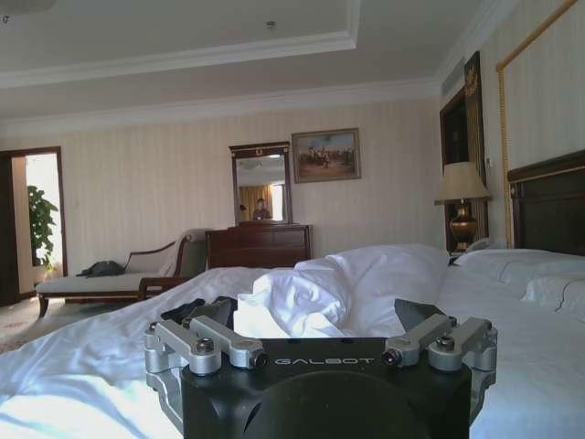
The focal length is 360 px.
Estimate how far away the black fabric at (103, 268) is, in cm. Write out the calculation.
Physical size ≈ 48.7 cm
Endpoints: (82, 270), (123, 267)
Size in pixels = √((123 − 82)² + (270 − 267)²) = 41 px
Distance from the camera = focal length × physical size / size in pixels = 360 × 48.7 / 41 = 427.6 cm
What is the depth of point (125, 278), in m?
3.987
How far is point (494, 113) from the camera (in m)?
2.715
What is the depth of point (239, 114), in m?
4.412
